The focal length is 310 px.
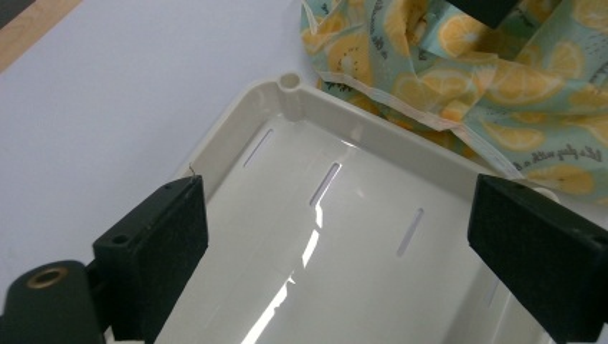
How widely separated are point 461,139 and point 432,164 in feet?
0.070

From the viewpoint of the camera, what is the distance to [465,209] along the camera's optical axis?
19.9cm

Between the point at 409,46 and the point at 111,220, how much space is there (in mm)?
221

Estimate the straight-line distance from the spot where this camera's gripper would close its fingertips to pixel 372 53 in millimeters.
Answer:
93

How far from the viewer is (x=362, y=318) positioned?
0.182 m

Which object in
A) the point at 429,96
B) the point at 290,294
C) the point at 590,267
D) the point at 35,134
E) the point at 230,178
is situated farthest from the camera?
the point at 35,134

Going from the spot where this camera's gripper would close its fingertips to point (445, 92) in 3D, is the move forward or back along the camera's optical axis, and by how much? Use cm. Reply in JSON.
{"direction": "forward", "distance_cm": 3.9}

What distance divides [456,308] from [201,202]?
16.5 centimetres

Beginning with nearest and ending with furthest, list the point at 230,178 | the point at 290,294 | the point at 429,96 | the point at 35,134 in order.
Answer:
the point at 429,96 < the point at 290,294 < the point at 230,178 < the point at 35,134

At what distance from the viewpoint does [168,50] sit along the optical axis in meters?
0.269

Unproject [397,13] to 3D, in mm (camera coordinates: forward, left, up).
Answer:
(152, -47, 78)

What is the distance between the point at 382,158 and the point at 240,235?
4.32 inches

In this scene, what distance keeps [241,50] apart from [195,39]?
45 millimetres

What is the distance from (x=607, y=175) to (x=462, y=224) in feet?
0.243

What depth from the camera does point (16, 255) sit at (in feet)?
0.697

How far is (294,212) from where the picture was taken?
20.8 cm

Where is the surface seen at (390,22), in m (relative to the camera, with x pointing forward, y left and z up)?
(0.154, -0.044, 0.074)

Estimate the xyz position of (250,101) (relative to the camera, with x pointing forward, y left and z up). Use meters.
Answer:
(0.208, 0.035, 0.047)

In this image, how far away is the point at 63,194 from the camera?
227 millimetres

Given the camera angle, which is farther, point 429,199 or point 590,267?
point 429,199

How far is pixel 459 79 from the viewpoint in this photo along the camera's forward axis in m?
0.149

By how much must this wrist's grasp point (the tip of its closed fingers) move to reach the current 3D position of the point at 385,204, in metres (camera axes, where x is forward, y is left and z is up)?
(0.092, -0.044, -0.015)

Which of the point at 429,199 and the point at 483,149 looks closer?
the point at 483,149

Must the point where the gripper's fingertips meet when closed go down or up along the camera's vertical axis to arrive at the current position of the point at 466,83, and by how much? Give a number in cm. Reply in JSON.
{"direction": "up", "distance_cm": 4.9}

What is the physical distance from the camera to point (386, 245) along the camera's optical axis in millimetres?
195

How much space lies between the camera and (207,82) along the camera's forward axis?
254 mm
